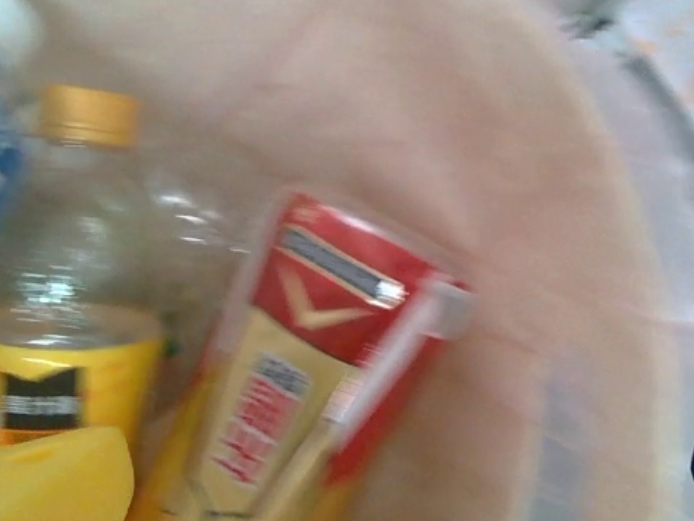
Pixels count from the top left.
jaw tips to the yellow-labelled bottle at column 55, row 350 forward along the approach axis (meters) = 0.067
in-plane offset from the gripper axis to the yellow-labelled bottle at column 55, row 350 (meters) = 0.106 left / 0.035 down
